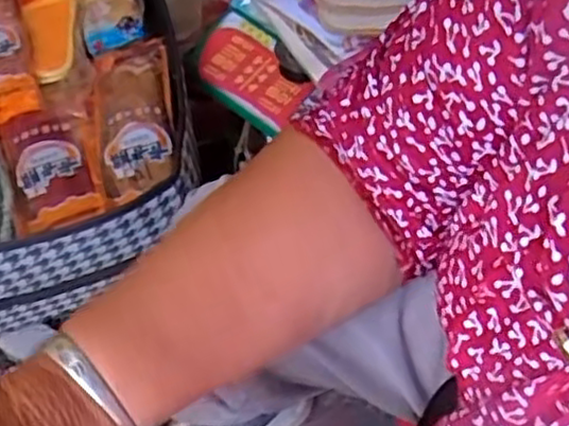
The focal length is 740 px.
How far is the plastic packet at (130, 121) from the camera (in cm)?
75.1
